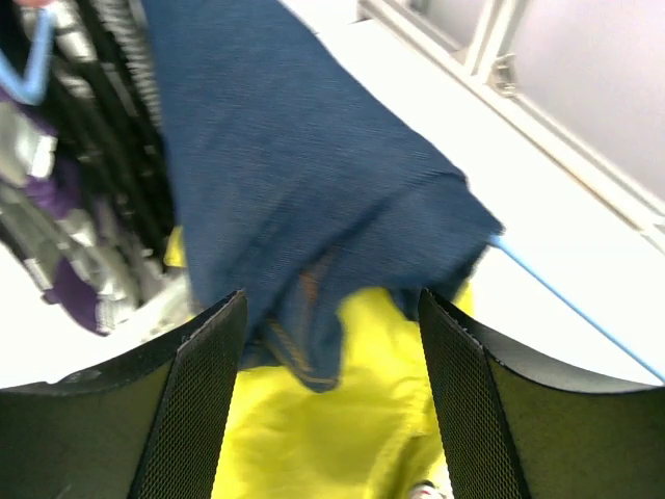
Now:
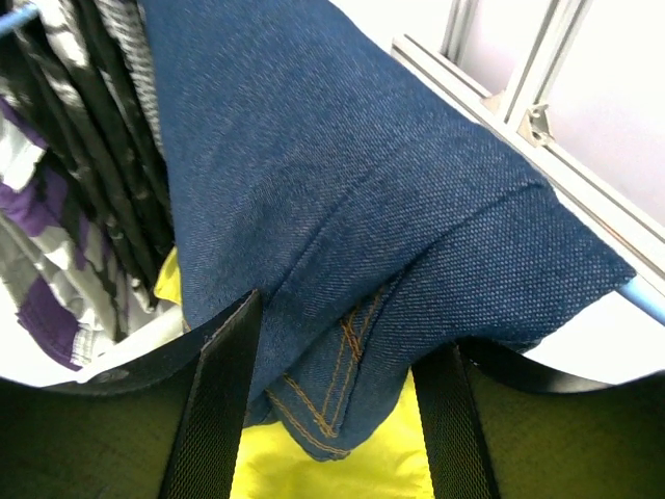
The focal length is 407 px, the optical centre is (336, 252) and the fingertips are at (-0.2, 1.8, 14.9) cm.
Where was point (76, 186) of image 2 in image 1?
[84, 169]
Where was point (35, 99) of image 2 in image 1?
[46, 94]
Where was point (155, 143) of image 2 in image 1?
[153, 124]
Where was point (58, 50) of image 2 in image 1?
[67, 48]
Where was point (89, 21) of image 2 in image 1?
[90, 18]
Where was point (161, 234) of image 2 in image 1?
[166, 207]
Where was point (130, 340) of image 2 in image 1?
[147, 307]
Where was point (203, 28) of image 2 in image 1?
[198, 37]
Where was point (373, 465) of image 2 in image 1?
[372, 393]
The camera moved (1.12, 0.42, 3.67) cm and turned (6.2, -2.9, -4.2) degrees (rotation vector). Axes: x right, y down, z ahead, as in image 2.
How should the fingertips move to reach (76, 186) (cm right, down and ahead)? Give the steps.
In image 1: (84, 169)
Lens distortion: small
Corrected for the turn = (84, 169) rotated by (-6.2, 2.9, 4.2) degrees = (121, 199)
Parallax in x = 121 − 76 = 45 px
Pixels from centre = 121 − 336 = -215 px
Depth = (focal length × move right − pixels from centre × move ahead) ÷ parallax = (407 × 1.12 − (-215) × 3.67) ÷ 45 = (455.84 − (-789.05)) ÷ 45 = 1244.89 ÷ 45 = 27.7 cm
Right of the camera ≈ -17.9 cm
Down from the camera ≈ -4.5 cm
From the fingertips = (right, down, depth) − fingertips = (-17.9, -4.5, 27.7) − (-0.2, 1.8, 14.9) = (-17.7, -6.3, 12.8) cm
Would closing now pinch that exact spot? no
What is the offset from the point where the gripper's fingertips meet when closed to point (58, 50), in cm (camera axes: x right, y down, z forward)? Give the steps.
In image 1: (67, 48)
Lens distortion: small
Corrected for the turn = (67, 48) rotated by (-6.2, 2.9, 4.2) degrees = (120, 89)
Parallax in x = 120 − 58 = 62 px
Pixels from centre = 120 − 336 = -216 px
Depth = (focal length × move right − pixels from centre × move ahead) ÷ parallax = (407 × 1.12 − (-216) × 3.67) ÷ 62 = (455.84 − (-792.72)) ÷ 62 = 1248.56 ÷ 62 = 20.1 cm
Right of the camera ≈ -13.8 cm
Down from the camera ≈ -10.1 cm
From the fingertips = (right, down, depth) − fingertips = (-13.8, -10.1, 20.1) − (-0.2, 1.8, 14.9) = (-13.6, -11.9, 5.2) cm
Would closing now pinch that exact spot? no
